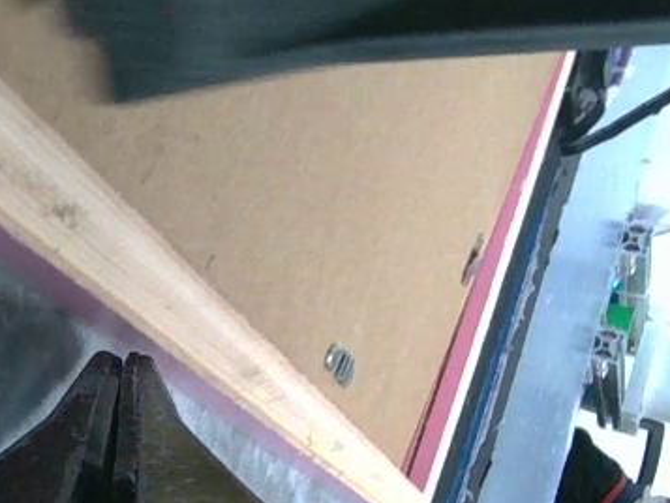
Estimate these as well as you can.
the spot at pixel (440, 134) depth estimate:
27.8 centimeters.
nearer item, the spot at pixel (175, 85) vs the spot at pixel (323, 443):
The spot at pixel (175, 85).
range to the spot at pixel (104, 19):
8.9 centimeters.
